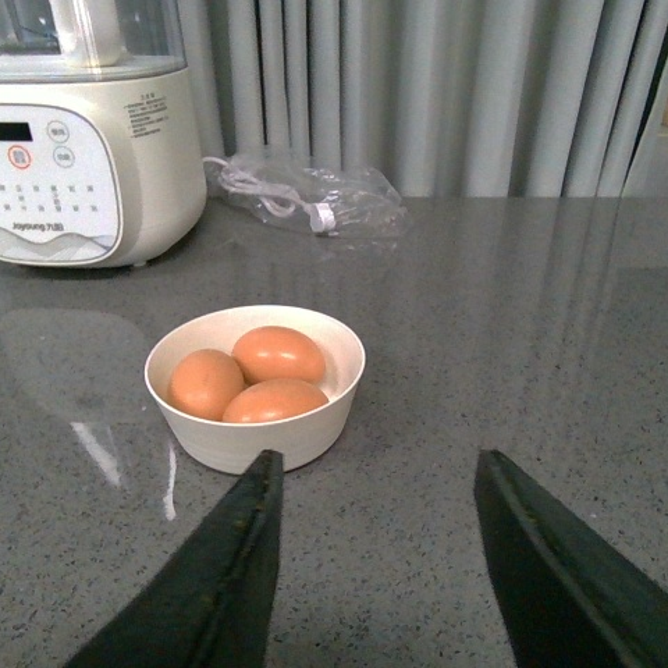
- Of the white blender and the egg at pixel <284, 397>, how many sit further left in the photo than the egg at pixel <284, 397>: none or one?
- One.
- Which side of centre, left or right, is the only one the part of the bowl at pixel <226, 446> is present in?
- Left.
- From the camera's view, would pushing the egg at pixel <284, 397> on its left side make it slide toward the white blender?
- No.
- To slip past the bowl at pixel <226, 446> without contact, should the gripper travel along the right or left part of the frame?
- Right.
